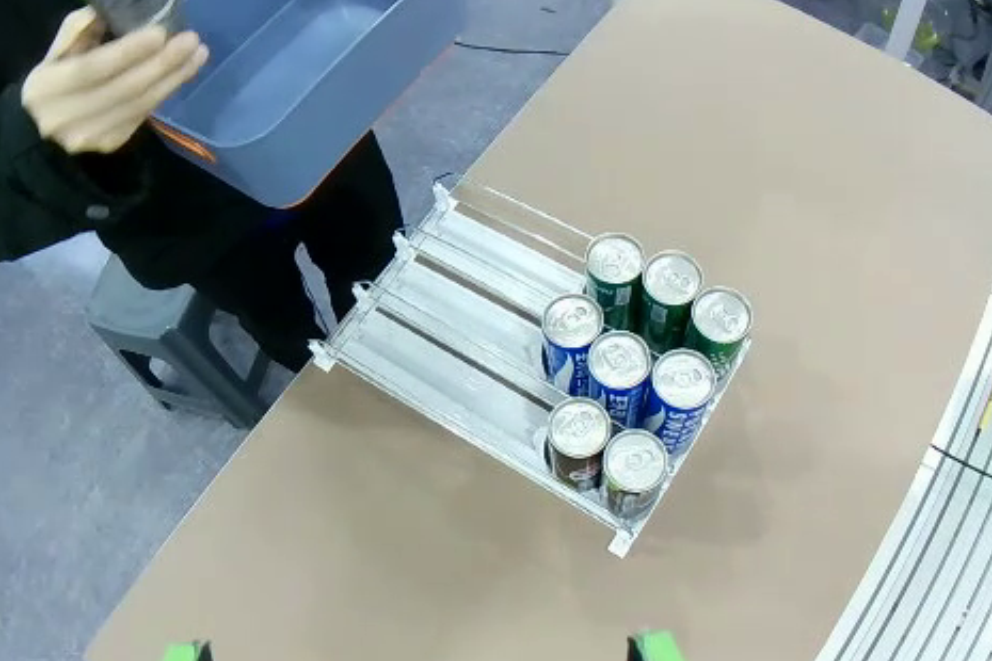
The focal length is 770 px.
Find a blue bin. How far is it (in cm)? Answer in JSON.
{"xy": [327, 13], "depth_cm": 64.6}
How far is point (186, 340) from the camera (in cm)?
148.8
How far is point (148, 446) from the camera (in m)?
1.857
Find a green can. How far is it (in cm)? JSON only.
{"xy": [722, 312], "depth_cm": 60.1}
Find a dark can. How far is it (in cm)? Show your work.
Location: (579, 423)
Edges: (547, 437), (602, 448)
Span in pixels = sqrt((602 - 547)^2 + (448 - 437)^2) = 56 px
Real span ≈ 4.5 cm
Distance = focal length * real span / span in pixels = 770 * 4.5 / 56 = 61.9 cm
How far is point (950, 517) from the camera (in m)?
0.745
